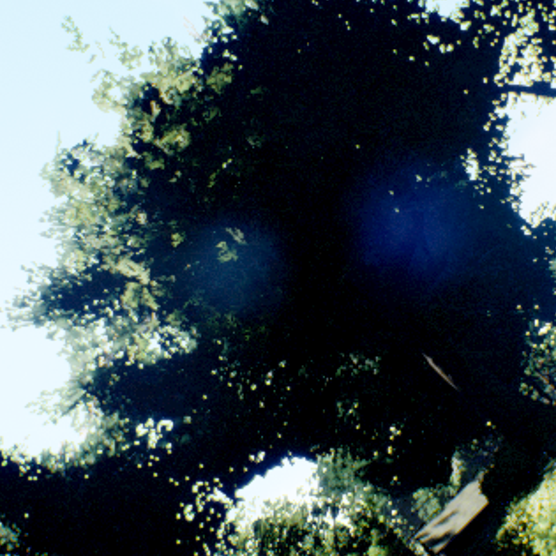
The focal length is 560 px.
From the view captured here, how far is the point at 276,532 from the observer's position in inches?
2292

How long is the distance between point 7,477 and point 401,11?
3069 centimetres

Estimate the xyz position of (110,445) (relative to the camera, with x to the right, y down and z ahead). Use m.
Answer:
(-9.63, 9.56, 34.25)

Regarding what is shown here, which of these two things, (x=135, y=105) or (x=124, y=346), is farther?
(x=135, y=105)

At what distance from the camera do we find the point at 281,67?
76.4ft

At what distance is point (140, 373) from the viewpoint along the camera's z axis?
31525 millimetres

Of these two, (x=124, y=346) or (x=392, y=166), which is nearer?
(x=124, y=346)

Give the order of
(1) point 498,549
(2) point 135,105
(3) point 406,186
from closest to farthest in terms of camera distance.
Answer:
(1) point 498,549 < (3) point 406,186 < (2) point 135,105

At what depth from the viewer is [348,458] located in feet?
138

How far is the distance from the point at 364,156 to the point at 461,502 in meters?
34.8

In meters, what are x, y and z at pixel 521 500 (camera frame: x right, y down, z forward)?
(7.34, 6.58, 16.92)

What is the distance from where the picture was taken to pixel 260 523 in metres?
55.0

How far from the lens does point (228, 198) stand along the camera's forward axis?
88.8ft

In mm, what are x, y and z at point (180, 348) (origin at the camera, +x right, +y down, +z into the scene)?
(-5175, 3671, 31407)

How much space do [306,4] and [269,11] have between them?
2.24 meters

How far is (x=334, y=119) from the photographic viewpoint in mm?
27304

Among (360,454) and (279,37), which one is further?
(360,454)

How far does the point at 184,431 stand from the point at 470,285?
70.2 ft

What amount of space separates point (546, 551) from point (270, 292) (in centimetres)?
1889

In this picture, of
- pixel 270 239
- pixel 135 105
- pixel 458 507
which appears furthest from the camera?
pixel 458 507

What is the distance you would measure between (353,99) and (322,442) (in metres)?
17.9

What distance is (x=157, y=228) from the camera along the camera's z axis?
2664 centimetres

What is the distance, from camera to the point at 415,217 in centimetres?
2995
